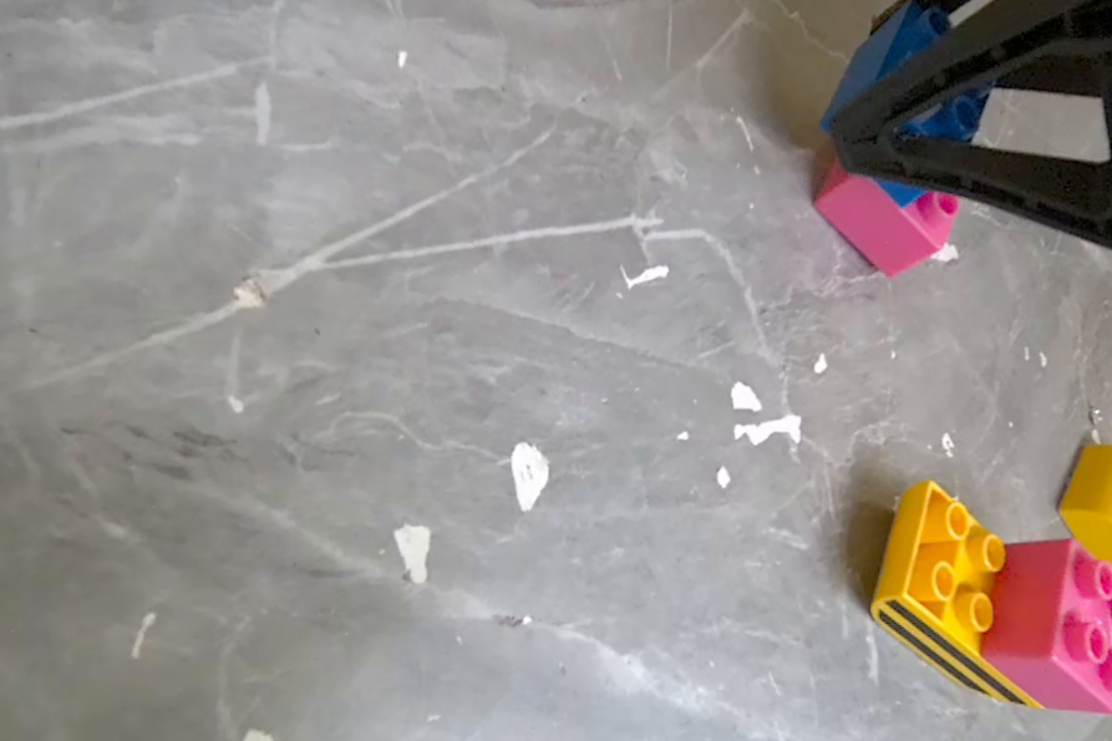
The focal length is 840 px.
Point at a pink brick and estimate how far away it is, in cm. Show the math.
Pixel: (1070, 619)
Endpoints: (1055, 709), (1078, 543)
Apparent span = sqrt((1078 - 1055)^2 + (709 - 543)^2) = 168 px
Actual span: about 4.0 cm
Depth = focal length * actual span / apparent span = 840 * 4.0 / 168 = 20.0 cm
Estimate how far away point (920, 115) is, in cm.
20.0
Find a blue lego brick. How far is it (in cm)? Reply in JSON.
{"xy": [954, 127], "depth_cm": 19.7}
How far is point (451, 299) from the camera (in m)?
0.17
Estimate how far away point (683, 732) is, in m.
0.19
